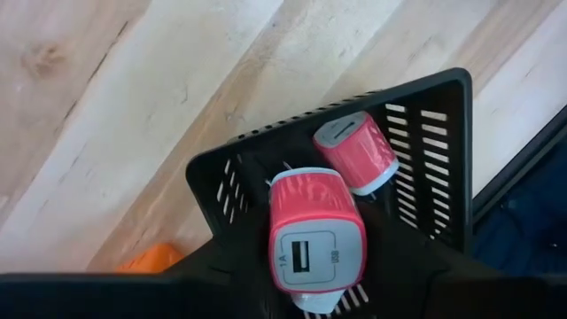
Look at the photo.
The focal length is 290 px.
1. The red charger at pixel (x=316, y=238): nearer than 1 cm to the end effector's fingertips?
No.
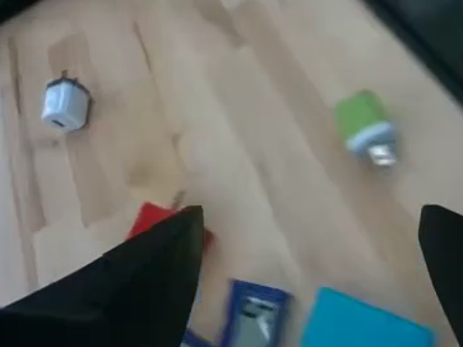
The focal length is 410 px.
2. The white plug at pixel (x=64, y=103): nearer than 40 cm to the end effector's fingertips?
Yes.
